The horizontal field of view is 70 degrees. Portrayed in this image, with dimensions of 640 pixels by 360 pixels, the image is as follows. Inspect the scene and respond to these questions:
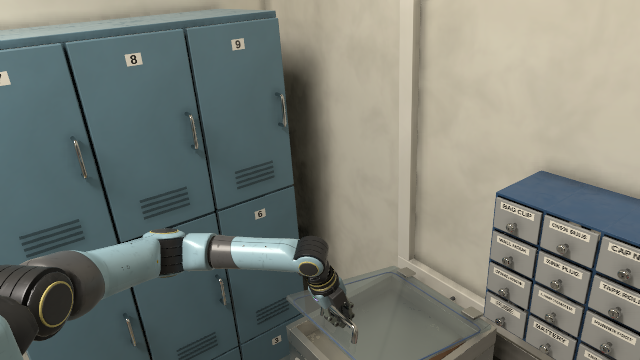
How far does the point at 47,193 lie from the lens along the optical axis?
116.7 cm

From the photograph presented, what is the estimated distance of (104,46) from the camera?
1144mm

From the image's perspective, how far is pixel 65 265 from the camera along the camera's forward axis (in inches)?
27.24

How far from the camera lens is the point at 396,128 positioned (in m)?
1.410

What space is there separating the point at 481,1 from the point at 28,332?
3.506 feet

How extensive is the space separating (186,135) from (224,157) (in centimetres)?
14.3

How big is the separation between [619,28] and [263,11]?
93.9 centimetres

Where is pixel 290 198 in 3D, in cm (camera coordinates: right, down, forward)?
(-10.5, 6.6, 163.1)

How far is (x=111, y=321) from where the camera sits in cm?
137.2

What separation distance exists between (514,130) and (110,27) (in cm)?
104.2

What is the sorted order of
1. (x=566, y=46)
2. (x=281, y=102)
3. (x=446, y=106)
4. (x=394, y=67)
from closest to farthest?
(x=566, y=46) < (x=446, y=106) < (x=394, y=67) < (x=281, y=102)

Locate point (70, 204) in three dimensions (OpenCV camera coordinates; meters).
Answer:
(-0.655, 0.064, 1.207)

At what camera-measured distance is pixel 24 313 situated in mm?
597

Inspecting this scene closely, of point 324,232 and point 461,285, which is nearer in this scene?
point 461,285

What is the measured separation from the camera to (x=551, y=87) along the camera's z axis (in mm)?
980

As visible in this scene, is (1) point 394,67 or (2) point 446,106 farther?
(1) point 394,67

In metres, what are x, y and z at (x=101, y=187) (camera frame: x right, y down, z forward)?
(-0.590, 0.020, 1.241)

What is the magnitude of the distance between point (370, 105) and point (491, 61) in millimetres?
468

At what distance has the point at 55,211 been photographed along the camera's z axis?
1191 millimetres

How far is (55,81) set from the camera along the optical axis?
110.5cm

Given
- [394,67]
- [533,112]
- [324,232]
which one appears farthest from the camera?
[324,232]

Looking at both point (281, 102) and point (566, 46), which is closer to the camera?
point (566, 46)

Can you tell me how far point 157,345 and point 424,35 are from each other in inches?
49.27
